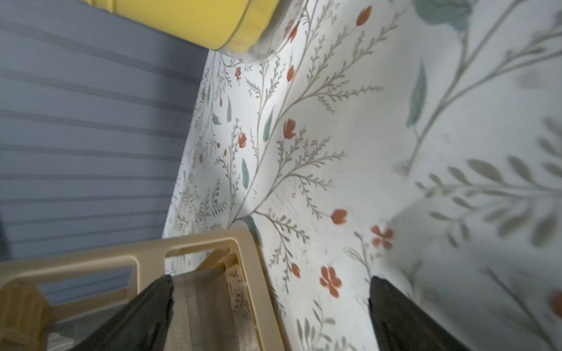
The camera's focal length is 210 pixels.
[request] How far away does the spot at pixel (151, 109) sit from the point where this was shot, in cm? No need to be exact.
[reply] Roughly 37 cm from the viewpoint.
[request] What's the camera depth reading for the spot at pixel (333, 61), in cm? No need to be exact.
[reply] The camera is 13 cm from the spot at pixel (333, 61).
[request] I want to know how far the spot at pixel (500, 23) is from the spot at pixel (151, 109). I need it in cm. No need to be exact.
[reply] Looks like 44 cm.
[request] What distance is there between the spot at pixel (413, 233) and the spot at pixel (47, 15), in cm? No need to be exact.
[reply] About 43 cm apart.
